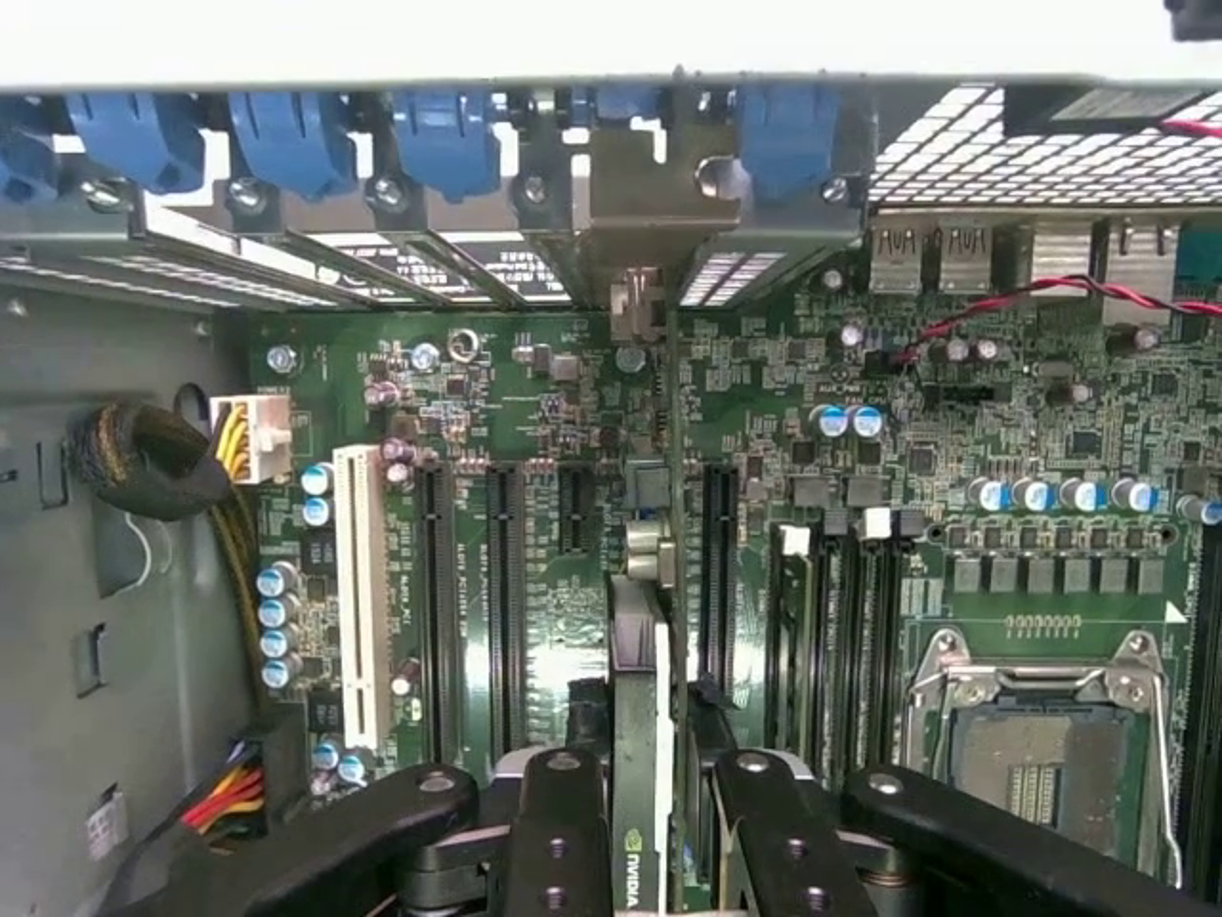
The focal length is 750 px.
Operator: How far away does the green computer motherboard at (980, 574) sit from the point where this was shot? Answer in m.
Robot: It's roughly 0.214 meters from the lens.
